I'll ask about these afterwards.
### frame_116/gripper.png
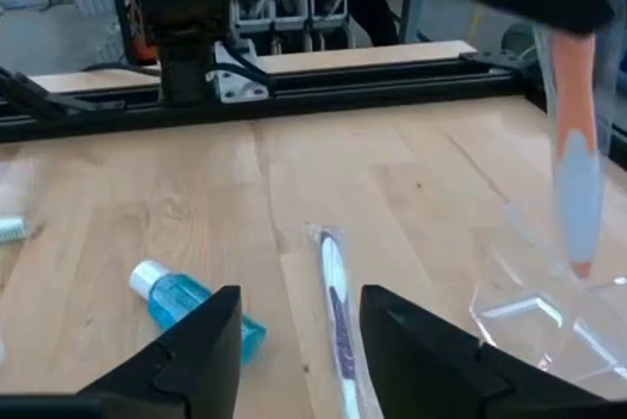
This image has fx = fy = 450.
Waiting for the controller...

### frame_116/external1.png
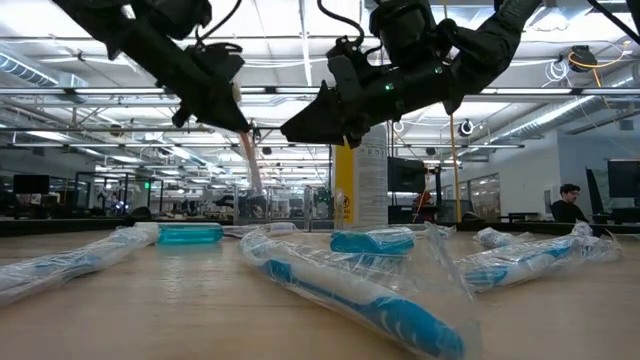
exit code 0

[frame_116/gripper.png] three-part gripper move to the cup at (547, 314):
Right by 16.1 centimeters, down by 8.7 centimeters, forward by 13.4 centimeters.
